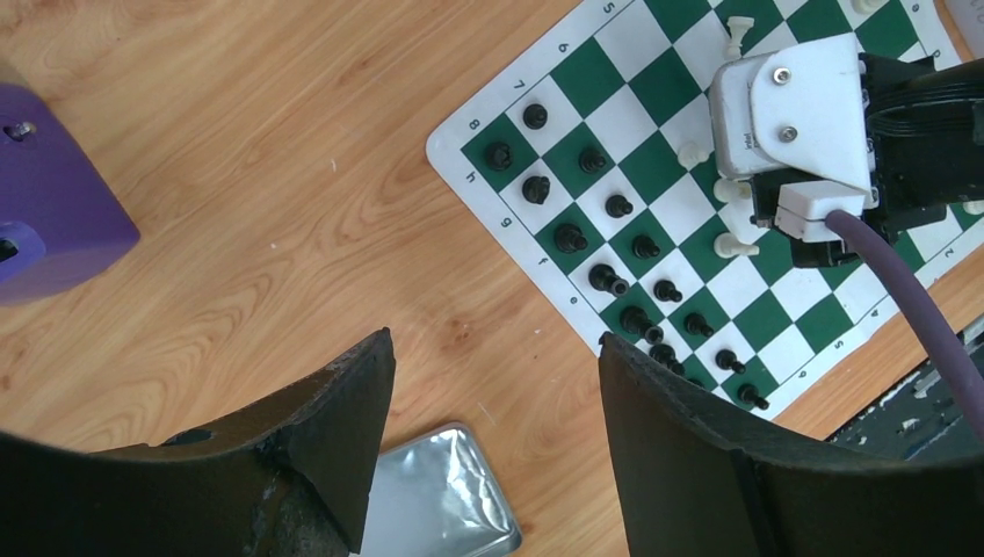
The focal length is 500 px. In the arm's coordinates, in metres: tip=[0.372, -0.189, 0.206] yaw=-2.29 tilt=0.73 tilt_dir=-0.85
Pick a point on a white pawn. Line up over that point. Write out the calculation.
White pawn: pixel (729, 248)
Going straight down, the gripper lands at: (464, 260)
Gap right in the image ≈ 0.183 m
Gap up in the image ≈ 0.010 m
Image right, in the arm's axes = (cos(yaw), sin(yaw)) = (cos(-2.29), sin(-2.29)) = (-0.659, -0.752)
Image up, in the arm's axes = (-sin(yaw), cos(yaw)) = (0.752, -0.659)
Move = gap right × image right + gap up × image up = 0.183 × (-0.659, -0.752) + 0.010 × (0.752, -0.659) = (-0.113, -0.144) m
New position = tip + move = (0.372, -0.189) + (-0.113, -0.144) = (0.259, -0.333) m
Distance to move = √((-0.113)² + (-0.144)²) = 0.183 m
Lined up before moving (within 0.02 m)? 0.183 ≥ 0.02, so no
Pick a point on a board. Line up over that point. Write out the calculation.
Board: pixel (616, 70)
Going straight down, the gripper lands at: (464, 260)
Gap right in the image ≈ 0.098 m
Gap up in the image ≈ 0.125 m
Image right, in the arm's axes = (cos(yaw), sin(yaw)) = (cos(-2.29), sin(-2.29)) = (-0.659, -0.752)
Image up, in the arm's axes = (-sin(yaw), cos(yaw)) = (0.752, -0.659)
Move = gap right × image right + gap up × image up = 0.098 × (-0.659, -0.752) + 0.125 × (0.752, -0.659) = (0.029, -0.156) m
New position = tip + move = (0.372, -0.189) + (0.029, -0.156) = (0.401, -0.345) m
Distance to move = √(0.029² + (-0.156)²) = 0.159 m
Lined up before moving (within 0.02 m)? 0.159 ≥ 0.02, so no
